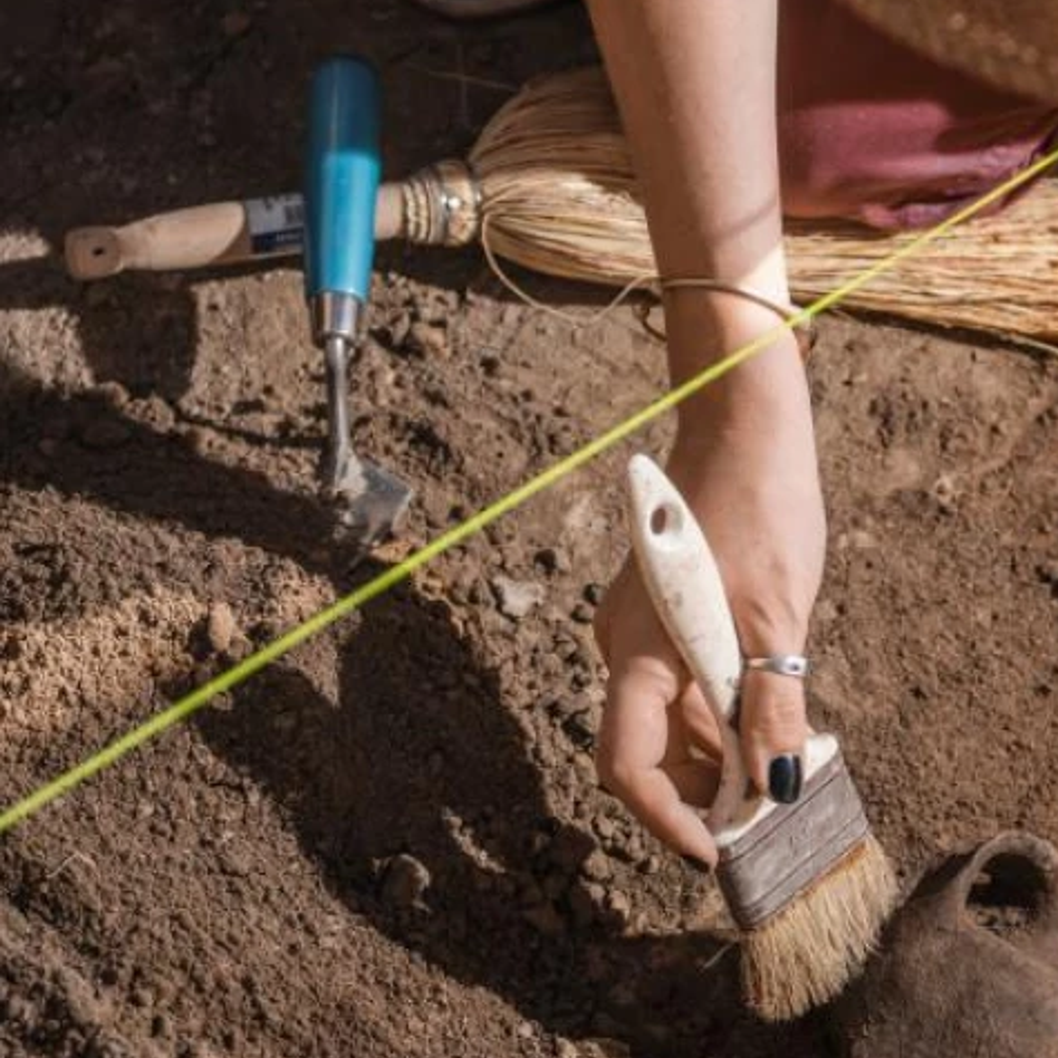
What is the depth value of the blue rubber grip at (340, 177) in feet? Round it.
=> approx. 4 feet
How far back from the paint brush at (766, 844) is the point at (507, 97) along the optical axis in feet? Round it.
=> approx. 1 foot
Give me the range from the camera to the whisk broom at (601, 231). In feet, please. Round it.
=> approx. 4 feet
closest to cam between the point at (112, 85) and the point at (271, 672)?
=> the point at (271, 672)
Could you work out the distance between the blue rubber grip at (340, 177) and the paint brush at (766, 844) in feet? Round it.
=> approx. 1 foot
